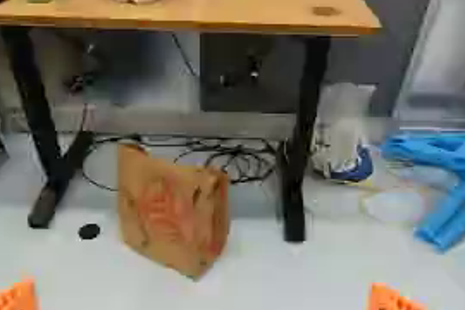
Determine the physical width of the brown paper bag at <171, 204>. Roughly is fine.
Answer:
36 cm
